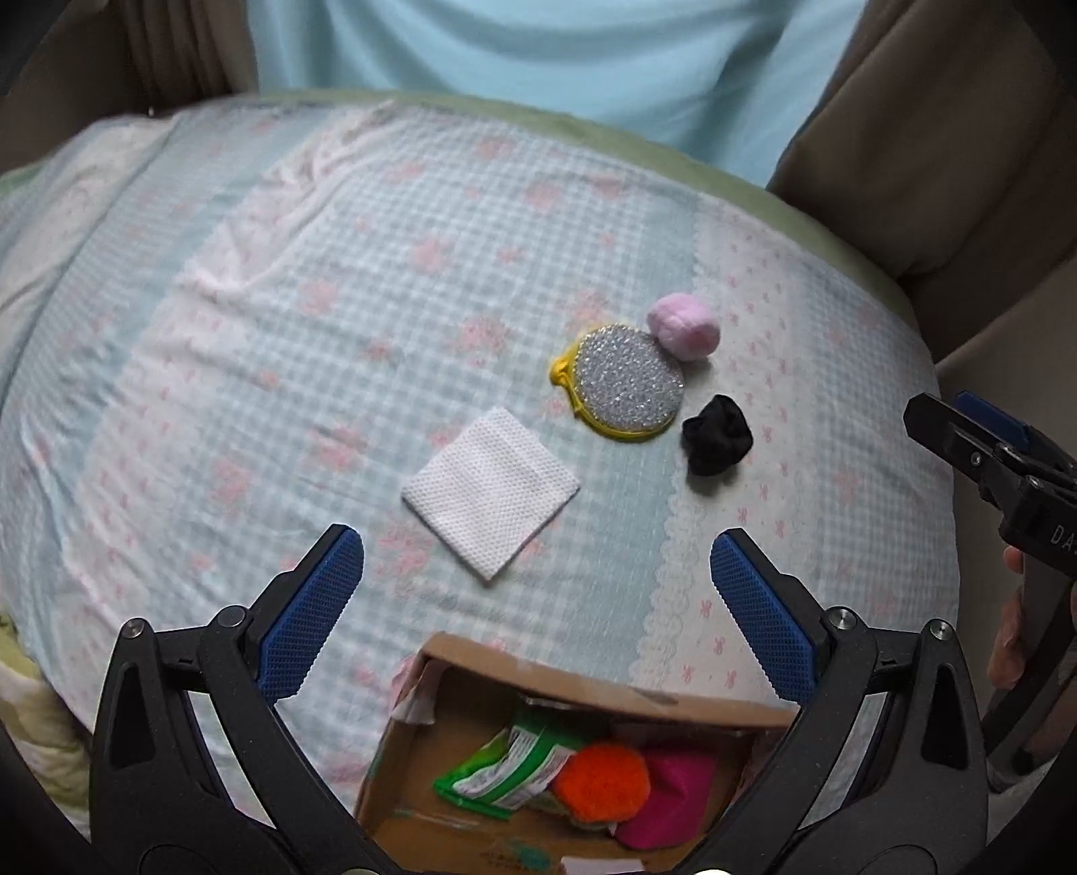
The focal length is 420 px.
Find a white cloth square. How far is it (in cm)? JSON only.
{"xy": [495, 484], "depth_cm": 31.8}
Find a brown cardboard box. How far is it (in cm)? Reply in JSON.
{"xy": [476, 684], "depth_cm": 25.7}
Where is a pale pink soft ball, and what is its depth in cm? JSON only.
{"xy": [682, 323], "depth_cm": 34.6}
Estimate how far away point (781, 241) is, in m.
0.488
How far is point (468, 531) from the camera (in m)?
0.300
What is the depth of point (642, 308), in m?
0.407
